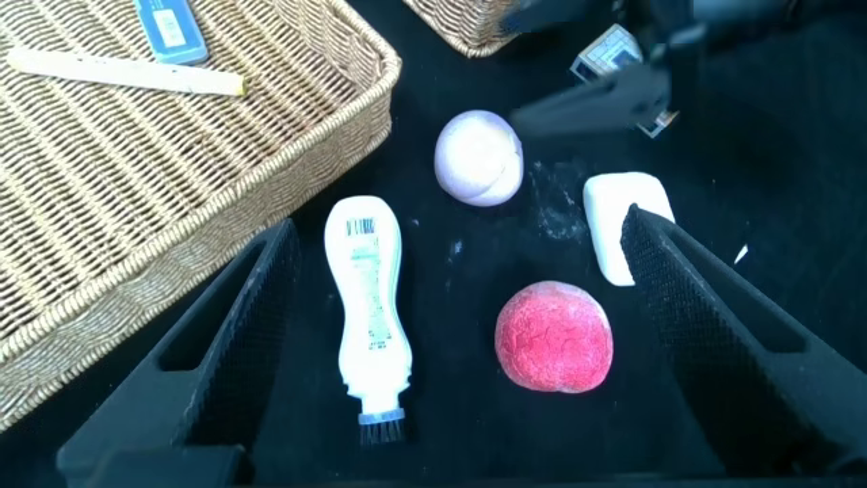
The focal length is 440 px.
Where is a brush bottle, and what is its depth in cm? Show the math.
Pixel: (369, 312)
Opposite edges: (357, 197), (385, 422)
Apparent size = sqrt((385 - 357)^2 + (422 - 197)^2) = 227 px
Actual size: about 13.6 cm
Distance = focal length * actual size / apparent size = 440 * 13.6 / 227 = 26.4 cm
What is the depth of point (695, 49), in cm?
20.2
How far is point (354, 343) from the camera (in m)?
0.251
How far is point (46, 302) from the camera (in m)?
0.260
